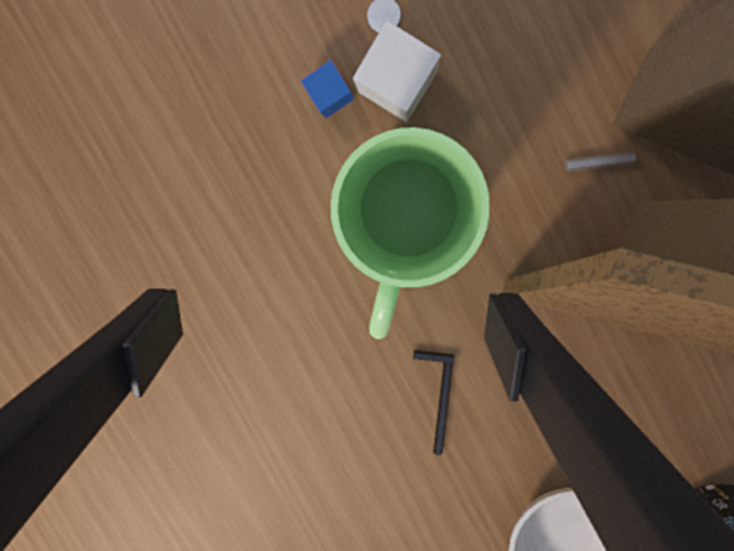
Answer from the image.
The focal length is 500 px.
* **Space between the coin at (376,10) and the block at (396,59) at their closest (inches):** 0.2
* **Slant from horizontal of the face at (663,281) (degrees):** 12
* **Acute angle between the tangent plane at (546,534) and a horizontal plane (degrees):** 0
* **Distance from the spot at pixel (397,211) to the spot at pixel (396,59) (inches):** 3.5
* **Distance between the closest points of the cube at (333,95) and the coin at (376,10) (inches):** 1.3
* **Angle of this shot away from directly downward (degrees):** 9
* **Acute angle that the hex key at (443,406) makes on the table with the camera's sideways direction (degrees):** 85
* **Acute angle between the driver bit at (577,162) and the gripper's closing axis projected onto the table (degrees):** 7
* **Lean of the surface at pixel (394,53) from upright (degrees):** 90
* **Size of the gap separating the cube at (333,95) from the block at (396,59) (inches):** 0.2
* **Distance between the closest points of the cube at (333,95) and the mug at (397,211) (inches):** 1.7
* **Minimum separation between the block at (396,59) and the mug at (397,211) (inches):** 0.8
